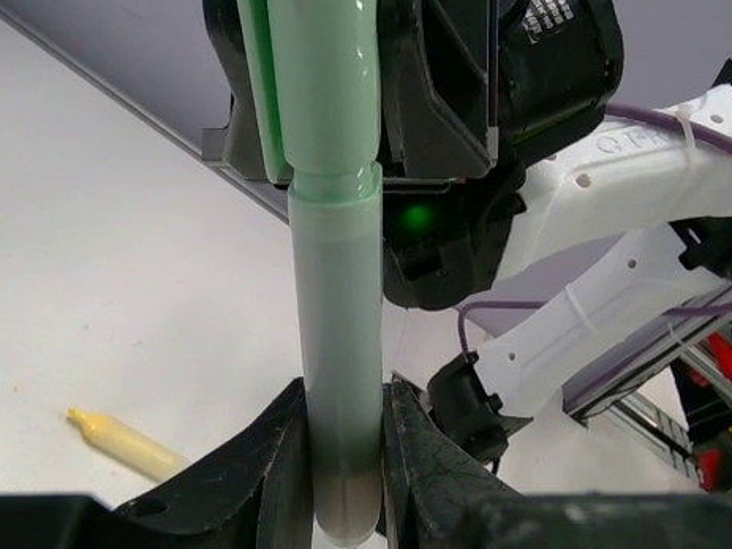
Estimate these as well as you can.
The spot at pixel [285, 478] or the spot at pixel [188, 546], which one's closer? Return JSON.
=> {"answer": "spot at pixel [188, 546]"}
distance the spot at pixel [285, 478] and the spot at pixel [266, 440]
Answer in millimeters. Return JSON.
=> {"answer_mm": 17}
Distance of the spot at pixel [35, 423] from the lens? Answer in millimeters. Return JSON.
=> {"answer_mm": 429}
